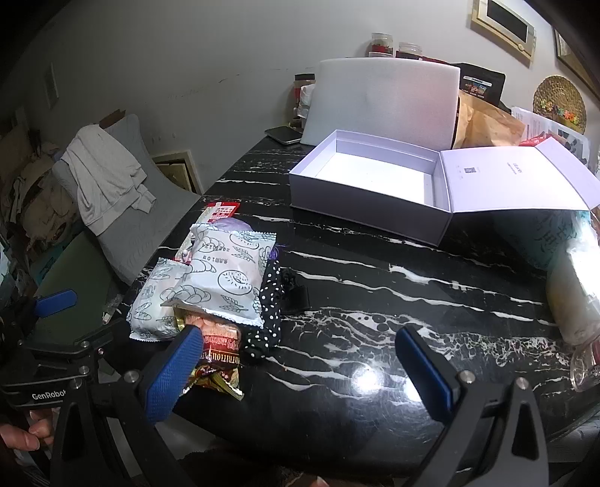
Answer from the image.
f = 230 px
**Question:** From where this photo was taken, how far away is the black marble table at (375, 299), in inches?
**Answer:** 9.3 inches.

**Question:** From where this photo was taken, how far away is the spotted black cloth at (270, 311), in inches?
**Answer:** 7.9 inches.

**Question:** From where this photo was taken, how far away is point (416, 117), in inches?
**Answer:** 13.9 inches.

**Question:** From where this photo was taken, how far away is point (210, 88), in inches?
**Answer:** 24.6 inches.

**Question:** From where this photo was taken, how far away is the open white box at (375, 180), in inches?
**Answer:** 15.0 inches.

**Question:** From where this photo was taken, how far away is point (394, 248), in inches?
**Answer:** 11.0 inches.

